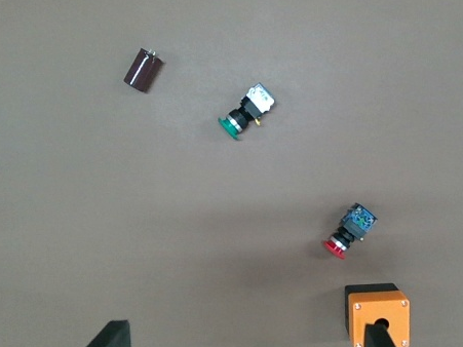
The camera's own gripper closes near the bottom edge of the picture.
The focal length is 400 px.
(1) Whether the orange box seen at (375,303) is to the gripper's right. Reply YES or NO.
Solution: YES
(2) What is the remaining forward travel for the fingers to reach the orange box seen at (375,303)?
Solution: 36.3 centimetres
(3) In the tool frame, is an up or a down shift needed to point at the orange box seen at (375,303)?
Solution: down
